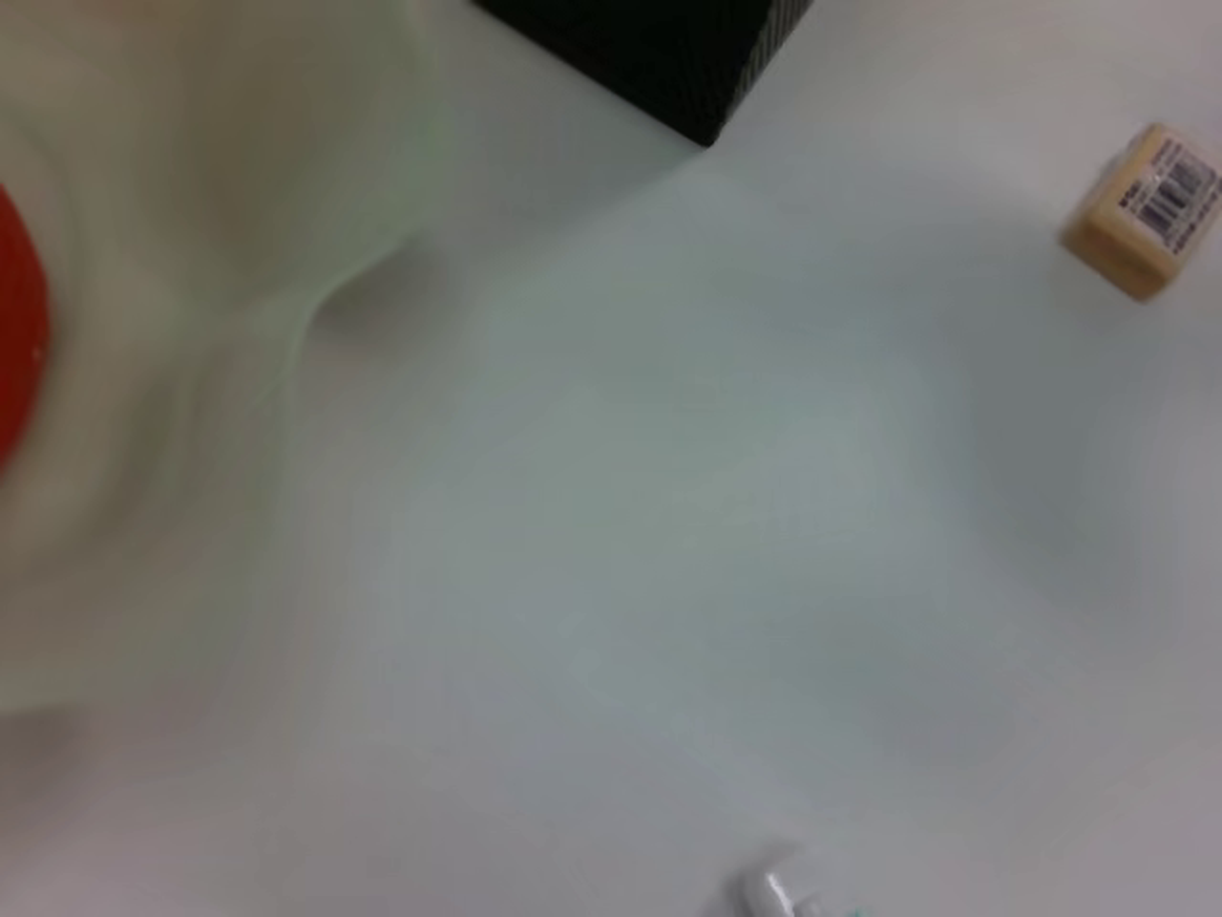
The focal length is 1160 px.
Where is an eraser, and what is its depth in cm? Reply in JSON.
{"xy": [1144, 186], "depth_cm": 24.2}
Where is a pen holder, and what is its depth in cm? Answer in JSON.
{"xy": [667, 58], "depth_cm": 22.7}
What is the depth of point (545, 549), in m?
0.21
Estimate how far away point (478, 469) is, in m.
0.21
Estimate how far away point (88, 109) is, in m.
0.22
